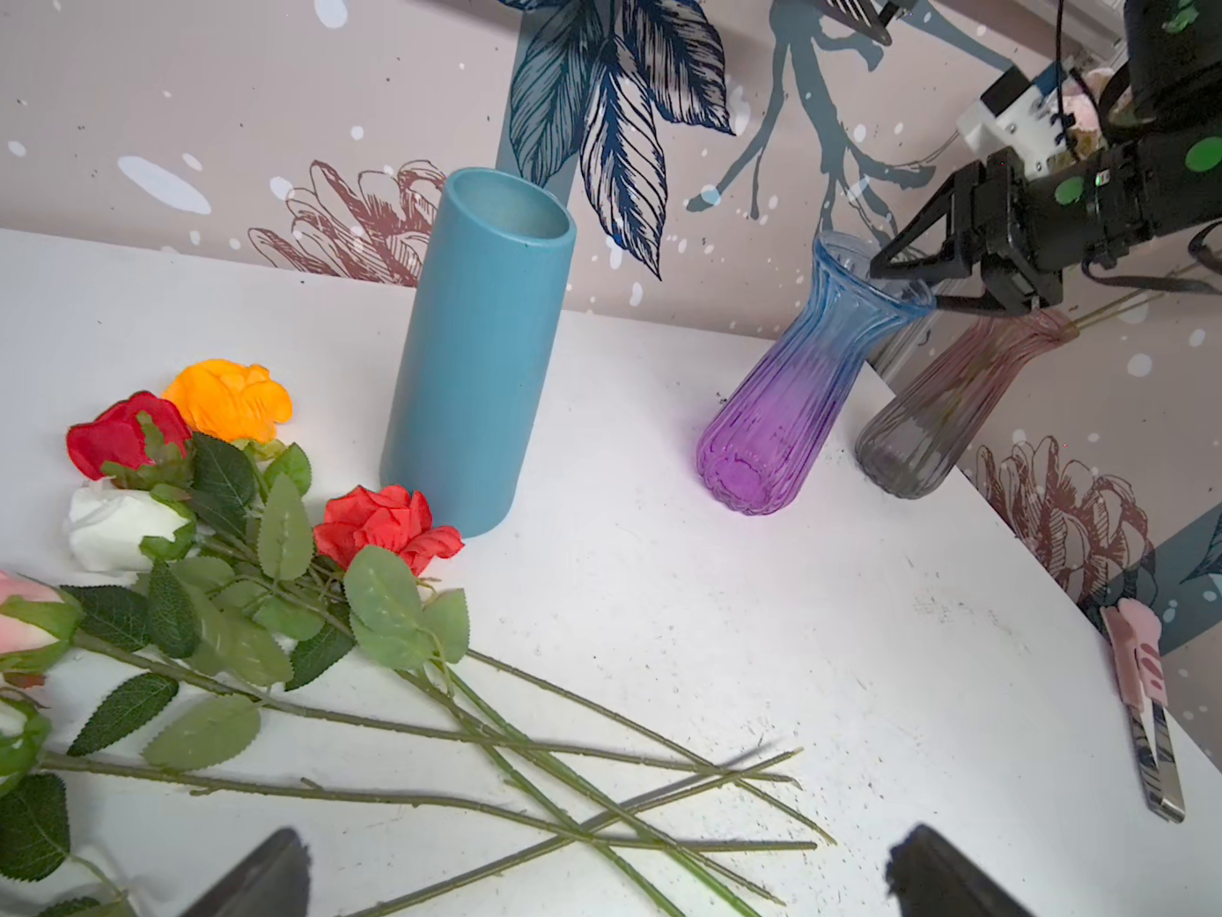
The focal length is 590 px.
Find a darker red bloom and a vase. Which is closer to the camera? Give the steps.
Darker red bloom: at (112, 438), depth ~ 34.5 cm
Vase: at (757, 449), depth ~ 53.2 cm
Compare the depths: 34.5 < 53.2
Closer to the camera: darker red bloom
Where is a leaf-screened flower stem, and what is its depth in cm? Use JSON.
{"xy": [88, 644], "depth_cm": 29.5}
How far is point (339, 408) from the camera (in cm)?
48.0
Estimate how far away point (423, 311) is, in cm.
33.0
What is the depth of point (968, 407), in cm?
62.3
